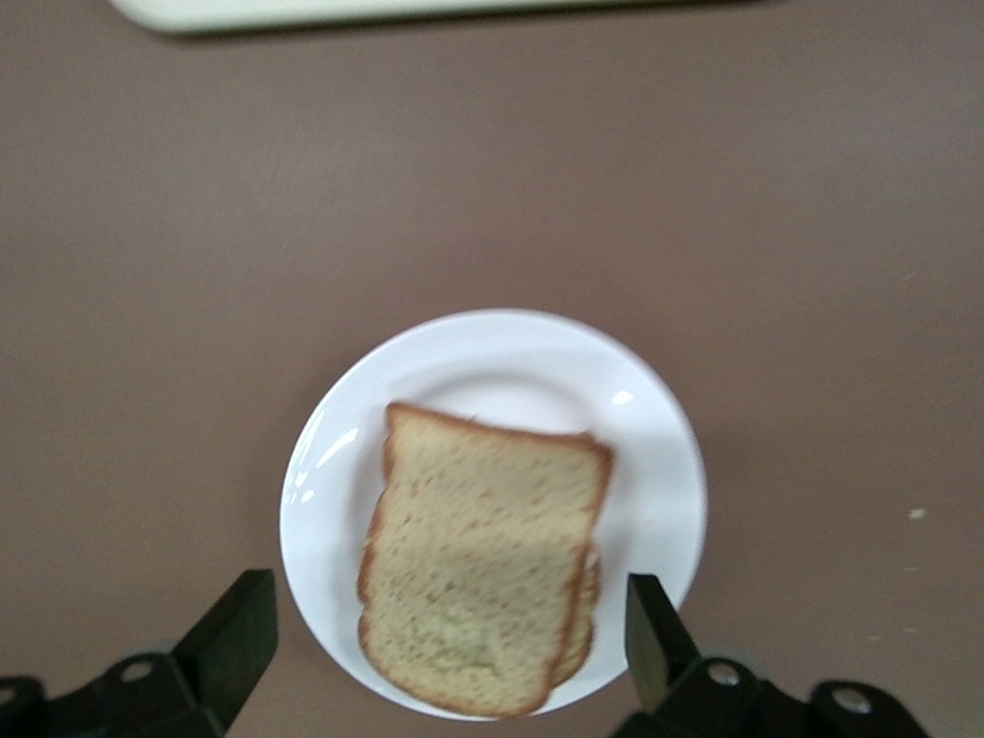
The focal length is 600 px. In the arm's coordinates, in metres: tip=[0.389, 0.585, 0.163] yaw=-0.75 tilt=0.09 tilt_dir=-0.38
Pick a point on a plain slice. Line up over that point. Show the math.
Plain slice: at (486, 511)
Spot straight below the gripper: (450, 469)
Error right in the picture ≈ 0.018 m
Error up in the picture ≈ -0.020 m
Picture right, in the arm's axes = (cos(yaw), sin(yaw)) = (cos(-0.75), sin(-0.75)) = (0.732, -0.682)
Picture up, in the arm's axes = (-sin(yaw), cos(yaw)) = (0.682, 0.732)
Move = error right × picture right + error up × picture up = 0.018 × (0.732, -0.682) + (-0.020) × (0.682, 0.732) = (0.000, -0.027) m
Goal = tip + move = (0.389, 0.585) + (0.000, -0.027) = (0.389, 0.558) m
Length of the move = √(0.000² + (-0.027)²) = 0.027 m
Lined up before moving (within 0.02 m)? 0.027 ≥ 0.02, so no
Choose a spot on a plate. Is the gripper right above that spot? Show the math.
Plate: at (531, 369)
Spot straight below the gripper: (450, 469)
Error right in the picture ≈ 0.045 m
Error up in the picture ≈ 0.047 m
Picture right, in the arm's axes = (cos(yaw), sin(yaw)) = (cos(-0.75), sin(-0.75)) = (0.732, -0.682)
Picture up, in the arm's axes = (-sin(yaw), cos(yaw)) = (0.682, 0.732)
Move = error right × picture right + error up × picture up = 0.045 × (0.732, -0.682) + 0.047 × (0.682, 0.732) = (0.065, 0.004) m
Goal = tip + move = (0.389, 0.585) + (0.065, 0.004) = (0.454, 0.589) m
Length of the move = √(0.065² + 0.004²) = 0.065 m
Lined up (within 0.02 m)? 0.065 ≥ 0.02, so no
